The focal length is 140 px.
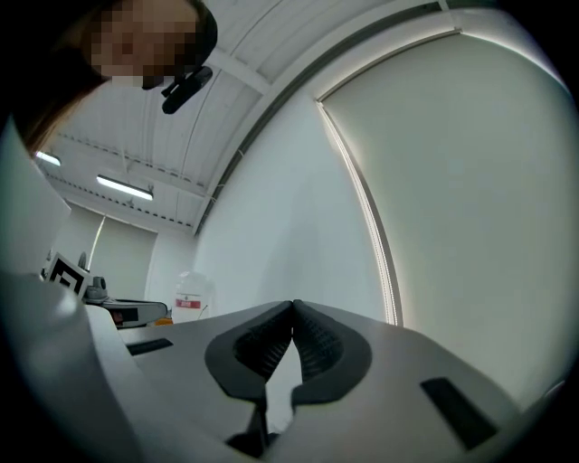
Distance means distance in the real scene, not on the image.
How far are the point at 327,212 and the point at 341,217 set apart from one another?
0.149 ft

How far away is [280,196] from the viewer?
57.4 centimetres

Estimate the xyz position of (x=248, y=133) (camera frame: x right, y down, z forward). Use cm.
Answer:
(-50.5, -117.3, 138.5)

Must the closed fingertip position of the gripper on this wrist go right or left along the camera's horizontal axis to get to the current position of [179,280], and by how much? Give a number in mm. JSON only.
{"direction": "left", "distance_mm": 942}

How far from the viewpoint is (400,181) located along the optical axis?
30.1cm

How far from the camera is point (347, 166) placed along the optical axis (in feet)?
1.218

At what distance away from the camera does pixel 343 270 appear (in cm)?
28.5

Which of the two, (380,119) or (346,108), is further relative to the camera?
(346,108)

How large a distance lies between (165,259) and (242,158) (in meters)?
4.057

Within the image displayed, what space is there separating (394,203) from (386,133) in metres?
0.287

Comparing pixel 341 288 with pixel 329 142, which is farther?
pixel 329 142

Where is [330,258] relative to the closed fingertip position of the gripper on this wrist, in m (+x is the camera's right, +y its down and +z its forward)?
(0.103, 0.011, 0.210)

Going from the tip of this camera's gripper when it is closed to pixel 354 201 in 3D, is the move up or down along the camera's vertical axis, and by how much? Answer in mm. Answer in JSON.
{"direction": "up", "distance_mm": 129}

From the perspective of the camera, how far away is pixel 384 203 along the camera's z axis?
12.51 inches

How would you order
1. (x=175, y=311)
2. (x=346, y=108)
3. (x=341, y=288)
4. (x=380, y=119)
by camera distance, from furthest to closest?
(x=175, y=311) → (x=346, y=108) → (x=380, y=119) → (x=341, y=288)

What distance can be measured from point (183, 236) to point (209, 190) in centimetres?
275.2

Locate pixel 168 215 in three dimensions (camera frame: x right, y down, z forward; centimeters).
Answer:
(-365.1, -47.7, 327.7)

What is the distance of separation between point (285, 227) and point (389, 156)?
416mm

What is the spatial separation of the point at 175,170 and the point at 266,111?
199.7cm

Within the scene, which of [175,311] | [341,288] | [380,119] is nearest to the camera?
[341,288]

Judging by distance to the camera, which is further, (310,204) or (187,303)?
(187,303)

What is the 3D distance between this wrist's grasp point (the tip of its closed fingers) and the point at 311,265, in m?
0.255

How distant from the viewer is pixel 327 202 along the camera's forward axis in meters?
0.378

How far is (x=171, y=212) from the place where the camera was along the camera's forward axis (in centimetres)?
312.6

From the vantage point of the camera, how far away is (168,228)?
3.563 m

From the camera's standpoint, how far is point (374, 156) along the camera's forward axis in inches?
14.85

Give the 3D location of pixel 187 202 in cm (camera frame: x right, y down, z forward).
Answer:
(-247.1, -70.9, 279.0)
